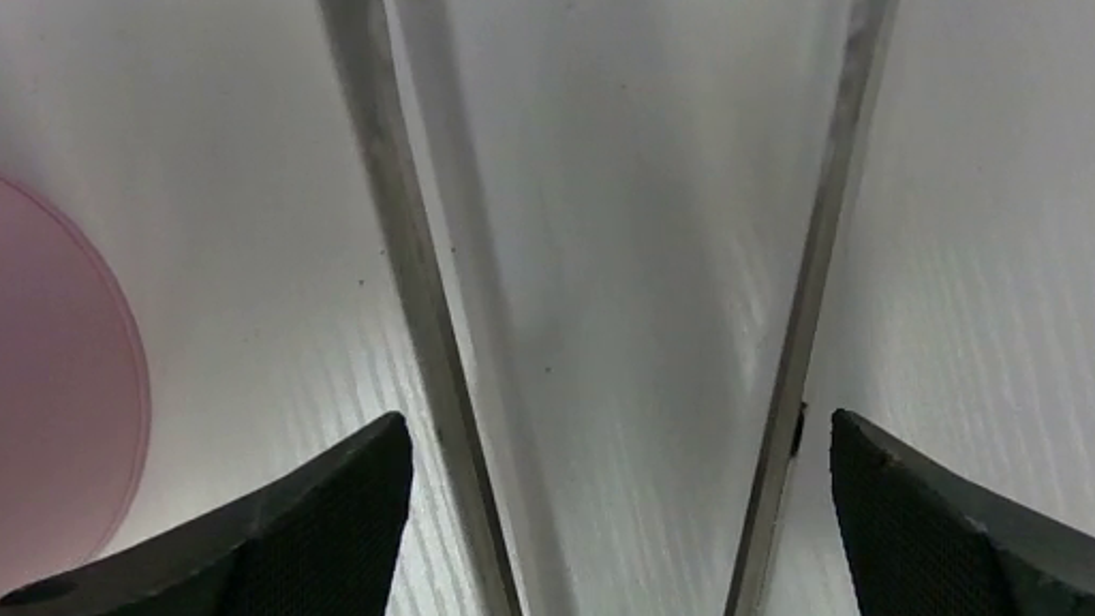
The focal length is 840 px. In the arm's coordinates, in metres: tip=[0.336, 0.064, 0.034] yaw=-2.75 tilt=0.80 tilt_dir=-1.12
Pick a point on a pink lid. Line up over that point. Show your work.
Pink lid: at (48, 390)
Where the gripper would land: (624, 409)
Error right in the picture ≈ -0.103 m
Error up in the picture ≈ 0.008 m
Picture right, in the arm's axes = (cos(yaw), sin(yaw)) = (cos(-2.75), sin(-2.75)) = (-0.924, -0.382)
Picture up, in the arm's axes = (-sin(yaw), cos(yaw)) = (0.382, -0.924)
Move = error right × picture right + error up × picture up = -0.103 × (-0.924, -0.382) + 0.008 × (0.382, -0.924) = (0.098, 0.032) m
New position = tip + move = (0.336, 0.064) + (0.098, 0.032) = (0.434, 0.096) m
Length of the move = √(0.098² + 0.032²) = 0.103 m
Already lined up (within 0.02 m)? 0.103 ≥ 0.02, so no
